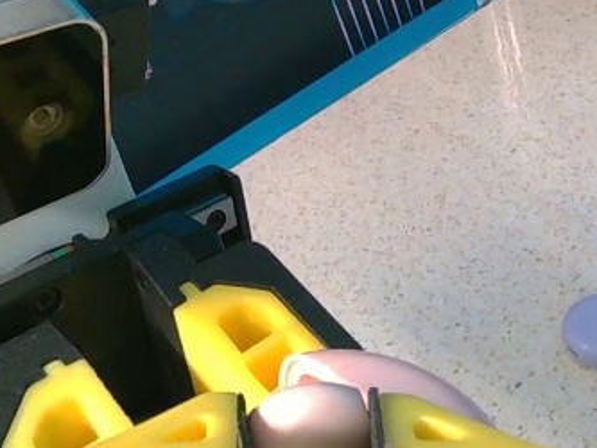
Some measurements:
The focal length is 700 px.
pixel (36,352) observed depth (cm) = 13.4
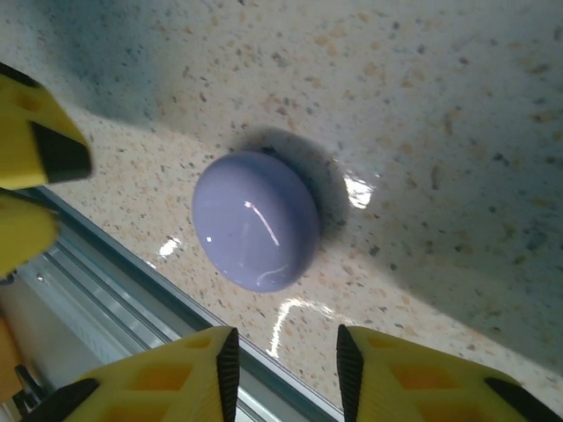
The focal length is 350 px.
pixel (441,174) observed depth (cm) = 8.7
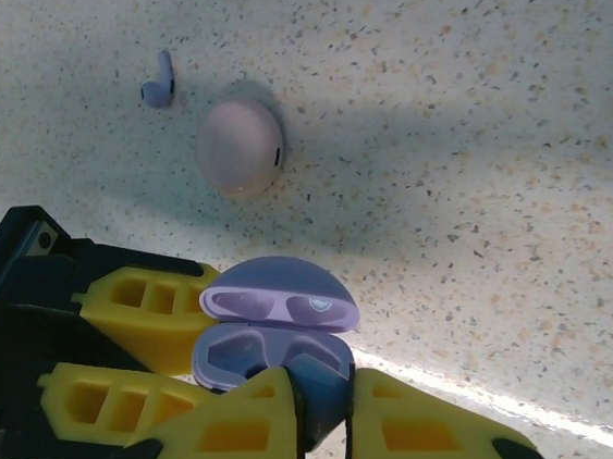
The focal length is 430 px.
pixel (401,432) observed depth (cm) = 6.9
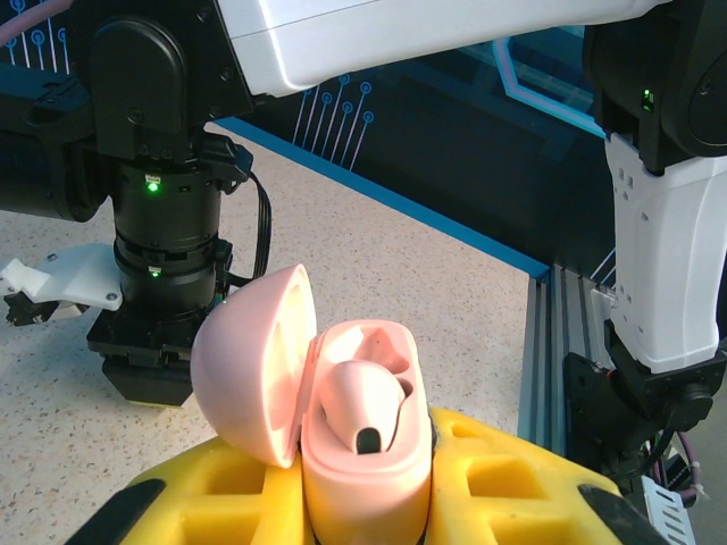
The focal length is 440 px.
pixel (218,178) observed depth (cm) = 23.7
